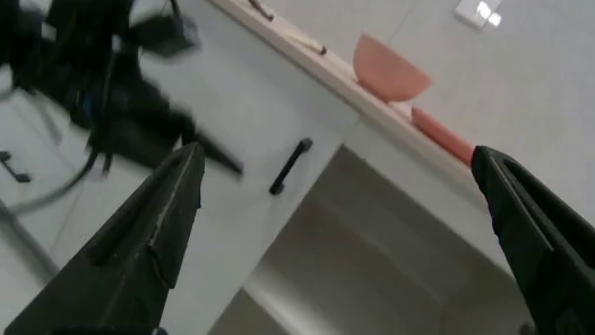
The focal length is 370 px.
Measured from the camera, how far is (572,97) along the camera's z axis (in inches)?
34.62

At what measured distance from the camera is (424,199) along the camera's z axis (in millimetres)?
480

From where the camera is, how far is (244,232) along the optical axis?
602 mm

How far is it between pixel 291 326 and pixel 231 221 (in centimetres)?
20.8

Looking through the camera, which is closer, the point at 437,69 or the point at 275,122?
the point at 275,122

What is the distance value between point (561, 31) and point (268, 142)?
81.8 cm

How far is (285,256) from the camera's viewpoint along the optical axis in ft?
2.577

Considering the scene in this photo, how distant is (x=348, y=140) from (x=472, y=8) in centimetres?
70.4

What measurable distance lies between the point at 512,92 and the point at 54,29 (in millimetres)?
985

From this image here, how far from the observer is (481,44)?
95.4 centimetres

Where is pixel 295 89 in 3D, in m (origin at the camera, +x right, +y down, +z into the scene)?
(-0.002, -0.113, 0.541)

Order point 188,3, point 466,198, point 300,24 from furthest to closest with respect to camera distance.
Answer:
point 300,24, point 188,3, point 466,198

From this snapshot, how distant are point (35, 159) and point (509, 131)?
1.142 meters

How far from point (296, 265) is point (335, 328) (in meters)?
0.151

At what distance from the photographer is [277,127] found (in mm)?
561

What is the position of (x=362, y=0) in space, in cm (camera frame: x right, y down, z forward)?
(19.2, -49.3, 107.8)

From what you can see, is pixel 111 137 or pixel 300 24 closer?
pixel 111 137

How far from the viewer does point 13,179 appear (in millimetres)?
877

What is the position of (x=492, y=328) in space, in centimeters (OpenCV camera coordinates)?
(34.4, 28.4, 63.3)

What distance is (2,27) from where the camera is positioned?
0.318 m

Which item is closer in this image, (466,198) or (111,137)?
(111,137)

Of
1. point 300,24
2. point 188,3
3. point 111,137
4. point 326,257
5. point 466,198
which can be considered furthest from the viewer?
point 300,24

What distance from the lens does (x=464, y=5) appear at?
963mm
